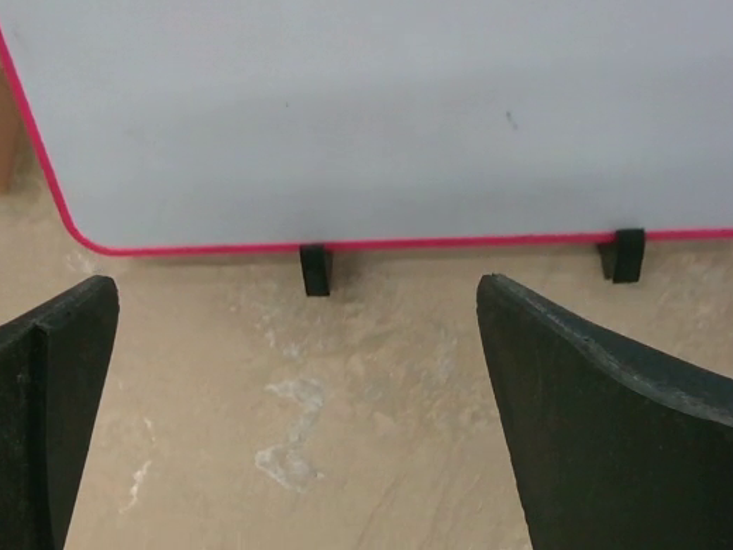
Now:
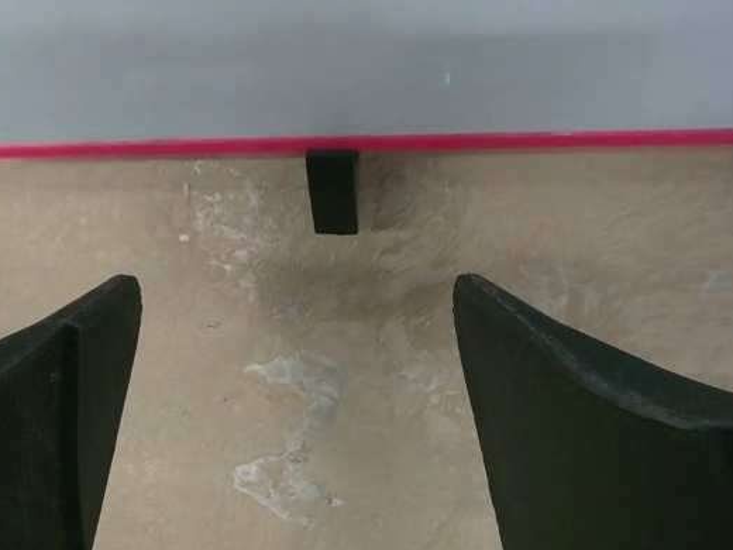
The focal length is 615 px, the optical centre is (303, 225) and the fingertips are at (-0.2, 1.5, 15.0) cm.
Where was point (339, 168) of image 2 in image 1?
[318, 254]
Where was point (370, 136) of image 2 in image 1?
[337, 242]
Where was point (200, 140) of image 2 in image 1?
[245, 244]
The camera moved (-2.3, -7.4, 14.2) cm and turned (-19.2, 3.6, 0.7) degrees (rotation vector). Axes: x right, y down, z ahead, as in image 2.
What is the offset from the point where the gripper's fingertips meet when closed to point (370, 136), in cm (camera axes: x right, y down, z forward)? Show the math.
In image 1: (337, 242)
Lens distortion: small
With the camera's turn undone = (337, 242) rotated by (19.2, -3.6, -0.7) degrees = (298, 30)
Shift in y = 30 - 136 = -106 px
Pixels from centre = 30 - 225 = -195 px
Depth = (focal length * move down - pixels from centre * move ahead) / shift = (615 * (-7.4) - (-195) * 14.2) / (-106) = (-4551 - (-2769)) / (-106) = -1782 / (-106) = 16.8 cm
Right of the camera = (x - centre x) * depth / focal length = (370 - 303) * 16.8 / 615 = 1.8 cm
Down from the camera = (y - centre y) * depth / focal length = (136 - 225) * 16.8 / 615 = -2.4 cm
Offset = (right, down, depth) - fingertips = (1.8, -2.4, 16.8) - (-0.2, 1.5, 15.0) = (2.0, -3.9, 1.8) cm
Between the fingers? no
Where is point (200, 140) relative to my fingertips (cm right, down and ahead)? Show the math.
In image 1: (245, 244)
Lens distortion: small
With the camera's turn undone = (245, 244) rotated by (19.2, -3.6, -0.7) degrees = (201, 32)
Shift in y = 32 - 140 = -108 px
Pixels from centre = 32 - 225 = -193 px
Depth = (focal length * move down - pixels from centre * move ahead) / shift = (615 * (-7.4) - (-193) * 14.2) / (-108) = (-4551 - (-2740.6)) / (-108) = -1810.4 / (-108) = 16.8 cm
Right of the camera = (x - centre x) * depth / focal length = (200 - 303) * 16.8 / 615 = -2.8 cm
Down from the camera = (y - centre y) * depth / focal length = (140 - 225) * 16.8 / 615 = -2.3 cm
Offset = (right, down, depth) - fingertips = (-2.8, -2.3, 16.8) - (-0.2, 1.5, 15.0) = (-2.6, -3.8, 1.8) cm
Between the fingers? no
